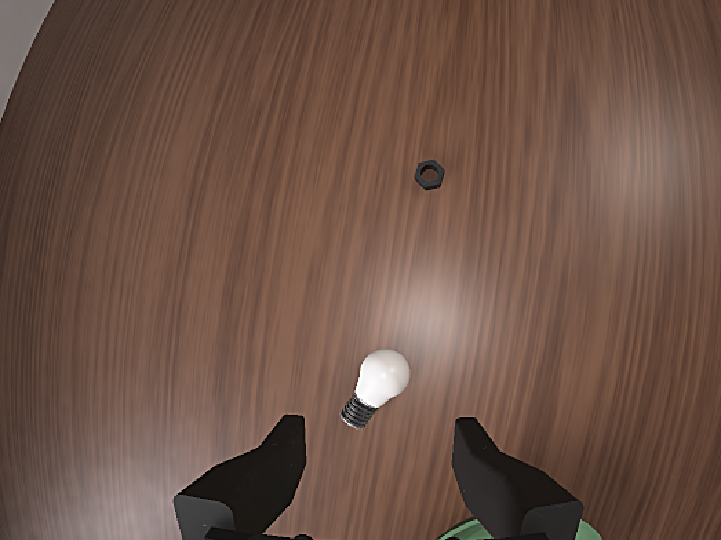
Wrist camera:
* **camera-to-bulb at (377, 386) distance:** 21 centimeters
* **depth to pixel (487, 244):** 23 centimeters
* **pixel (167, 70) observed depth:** 30 centimeters
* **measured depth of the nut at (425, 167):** 23 centimeters
